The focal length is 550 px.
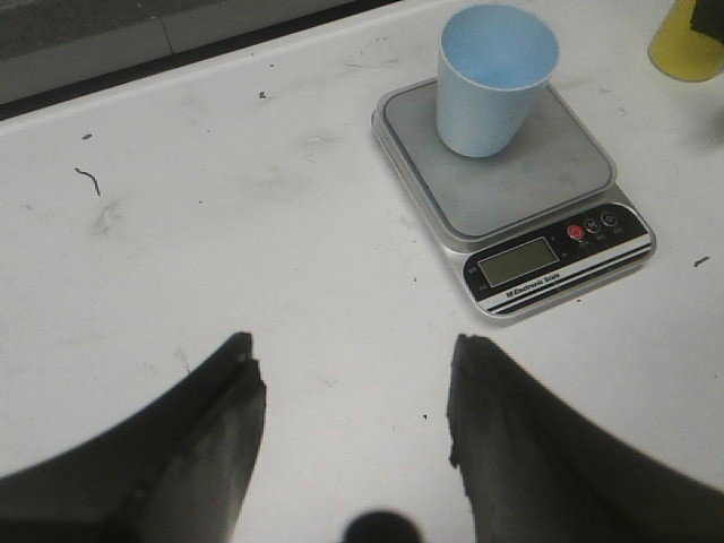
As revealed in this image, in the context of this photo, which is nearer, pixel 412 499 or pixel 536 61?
pixel 412 499

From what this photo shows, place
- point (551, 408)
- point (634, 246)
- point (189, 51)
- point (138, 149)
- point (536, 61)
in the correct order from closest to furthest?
1. point (551, 408)
2. point (536, 61)
3. point (634, 246)
4. point (138, 149)
5. point (189, 51)

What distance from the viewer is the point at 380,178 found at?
0.446 m

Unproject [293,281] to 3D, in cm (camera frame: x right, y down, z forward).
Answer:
(-5.0, 2.5, 40.0)

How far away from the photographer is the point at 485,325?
387 millimetres

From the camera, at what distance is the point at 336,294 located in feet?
1.300

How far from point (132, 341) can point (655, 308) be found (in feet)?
1.191

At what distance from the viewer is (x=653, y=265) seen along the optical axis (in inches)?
16.21

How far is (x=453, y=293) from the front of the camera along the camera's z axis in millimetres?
398

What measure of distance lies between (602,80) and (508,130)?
0.182 m

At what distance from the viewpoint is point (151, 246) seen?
16.22 inches

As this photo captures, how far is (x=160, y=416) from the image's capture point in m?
0.084

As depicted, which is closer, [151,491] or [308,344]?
[151,491]

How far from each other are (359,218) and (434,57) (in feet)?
0.616

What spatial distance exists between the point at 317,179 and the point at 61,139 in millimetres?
212

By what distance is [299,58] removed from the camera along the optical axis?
1.661 feet

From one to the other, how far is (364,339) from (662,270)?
0.225 meters

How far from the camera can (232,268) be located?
1.326ft

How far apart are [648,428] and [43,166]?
1.568 ft

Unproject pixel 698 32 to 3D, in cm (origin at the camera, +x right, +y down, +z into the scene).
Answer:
(27.7, -17.7, 46.1)

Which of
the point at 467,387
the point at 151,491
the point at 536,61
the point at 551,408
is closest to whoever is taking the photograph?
the point at 151,491

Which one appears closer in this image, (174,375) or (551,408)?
(551,408)

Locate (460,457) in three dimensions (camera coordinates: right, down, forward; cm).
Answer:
(2.0, 4.3, 11.4)
